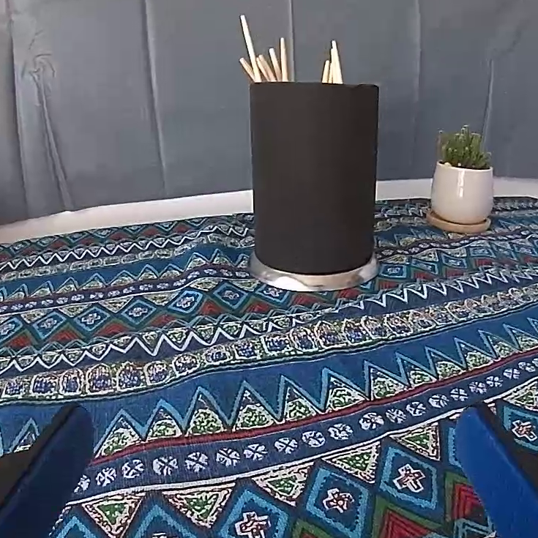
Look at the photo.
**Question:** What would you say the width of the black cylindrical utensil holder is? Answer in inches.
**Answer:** roughly 3.9 inches

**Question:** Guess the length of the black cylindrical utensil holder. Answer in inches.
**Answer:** roughly 6.3 inches

